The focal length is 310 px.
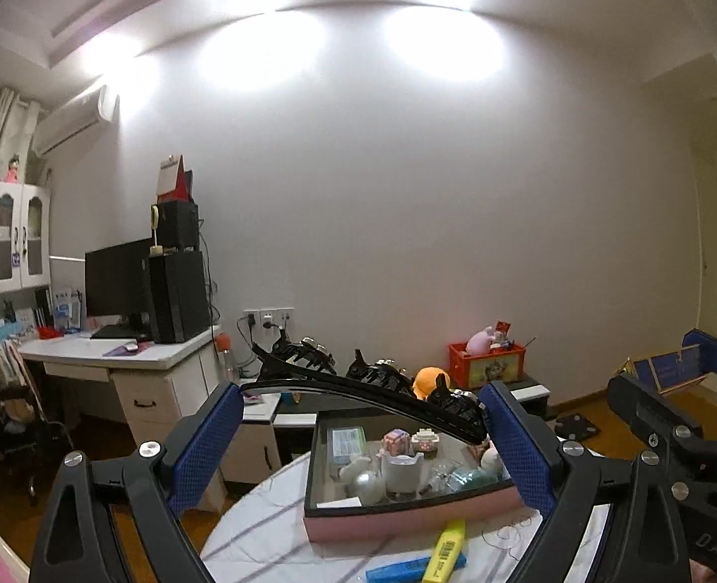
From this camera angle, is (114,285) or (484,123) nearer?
(114,285)

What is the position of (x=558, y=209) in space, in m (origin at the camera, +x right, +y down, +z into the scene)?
(1.114, -0.464, 1.433)

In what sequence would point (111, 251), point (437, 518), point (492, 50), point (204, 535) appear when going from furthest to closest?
1. point (492, 50)
2. point (111, 251)
3. point (204, 535)
4. point (437, 518)

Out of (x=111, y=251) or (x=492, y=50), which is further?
(x=492, y=50)

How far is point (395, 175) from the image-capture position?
54.45 inches

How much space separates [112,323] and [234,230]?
2.977 feet

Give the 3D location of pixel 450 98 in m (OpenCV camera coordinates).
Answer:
(0.481, -1.017, 1.351)

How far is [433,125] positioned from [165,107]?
4.937ft

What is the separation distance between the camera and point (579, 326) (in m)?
1.506

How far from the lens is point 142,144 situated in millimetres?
1315

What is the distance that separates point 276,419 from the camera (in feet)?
3.687

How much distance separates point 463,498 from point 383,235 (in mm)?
1237

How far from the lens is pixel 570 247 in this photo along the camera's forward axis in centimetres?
145.6

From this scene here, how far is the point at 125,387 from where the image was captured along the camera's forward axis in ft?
2.885

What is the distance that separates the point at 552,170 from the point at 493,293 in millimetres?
813

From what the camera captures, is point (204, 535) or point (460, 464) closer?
point (460, 464)

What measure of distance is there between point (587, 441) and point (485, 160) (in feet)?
5.213

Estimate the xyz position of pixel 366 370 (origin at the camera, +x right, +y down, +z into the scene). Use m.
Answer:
(0.003, 0.029, 0.110)

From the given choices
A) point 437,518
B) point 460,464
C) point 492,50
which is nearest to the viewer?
point 437,518

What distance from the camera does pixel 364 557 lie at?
0.241m

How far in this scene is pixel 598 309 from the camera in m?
1.502

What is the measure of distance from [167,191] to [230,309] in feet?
2.087

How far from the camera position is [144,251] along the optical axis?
121.1 centimetres
